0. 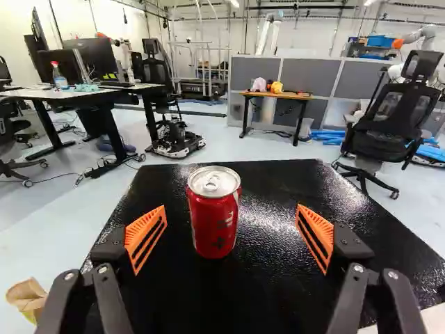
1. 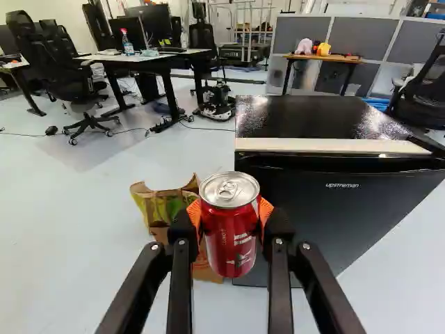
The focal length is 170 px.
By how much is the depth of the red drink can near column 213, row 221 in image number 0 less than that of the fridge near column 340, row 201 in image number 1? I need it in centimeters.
22.2
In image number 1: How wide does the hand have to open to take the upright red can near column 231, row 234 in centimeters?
4.8
